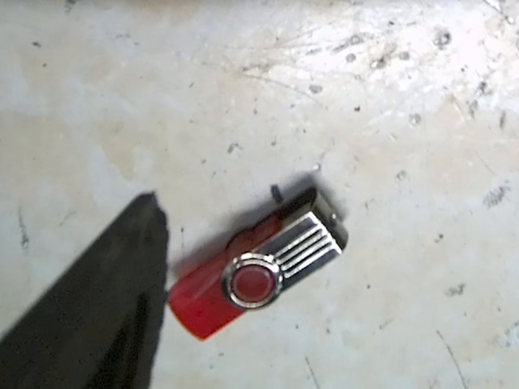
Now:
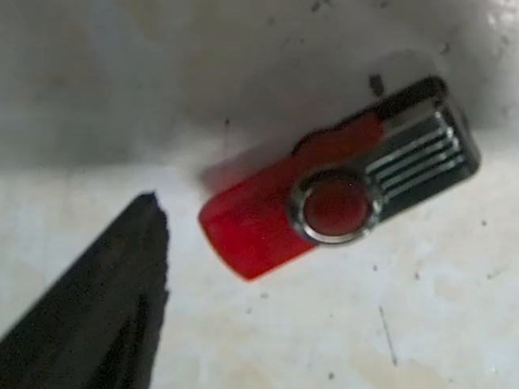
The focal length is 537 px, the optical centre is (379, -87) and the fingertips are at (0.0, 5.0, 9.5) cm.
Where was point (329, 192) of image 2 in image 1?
[247, 271]
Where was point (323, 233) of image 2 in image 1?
[246, 301]
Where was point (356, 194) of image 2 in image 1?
[266, 271]
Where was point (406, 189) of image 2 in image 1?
[299, 266]
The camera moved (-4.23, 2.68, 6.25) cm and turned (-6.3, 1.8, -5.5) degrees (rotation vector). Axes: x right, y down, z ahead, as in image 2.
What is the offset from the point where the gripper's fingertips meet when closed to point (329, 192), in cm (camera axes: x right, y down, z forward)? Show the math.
In image 1: (247, 271)
Lens distortion: small
With the camera's turn undone = (247, 271) rotated by (6.3, -1.8, 5.5) degrees = (208, 180)
Disparity in x = 208 - 329 = -121 px
Pixels from centre = 208 - 379 = -171 px
Depth = (focal length * move right - pixels from centre * move ahead) / disparity = (537 * (-4.23) - (-171) * 6.25) / (-121) = (-2271.51 - (-1068.75)) / (-121) = -1202.76 / (-121) = 9.9 cm
Right of the camera ≈ -0.9 cm
Down from the camera ≈ 4.8 cm
From the fingertips = (right, down, depth) - fingertips = (-0.9, 4.8, 9.9) - (0.0, 5.0, 9.5) = (-0.9, -0.2, 0.4) cm
Would closing now pinch that exact spot? yes
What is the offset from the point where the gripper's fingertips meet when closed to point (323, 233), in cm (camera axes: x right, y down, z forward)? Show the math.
In image 1: (246, 301)
Lens distortion: small
With the camera's turn undone = (246, 301) rotated by (6.3, -1.8, 5.5) degrees = (206, 206)
Disparity in x = 206 - 323 = -117 px
Pixels from centre = 206 - 379 = -173 px
Depth = (focal length * move right - pixels from centre * move ahead) / disparity = (537 * (-4.23) - (-173) * 6.25) / (-117) = (-2271.51 - (-1081.25)) / (-117) = -1190.26 / (-117) = 10.2 cm
Right of the camera ≈ -1.1 cm
Down from the camera ≈ 5.7 cm
From the fingertips = (right, down, depth) - fingertips = (-1.1, 5.7, 10.2) - (0.0, 5.0, 9.5) = (-1.1, 0.7, 0.7) cm
Would closing now pinch that exact spot? yes
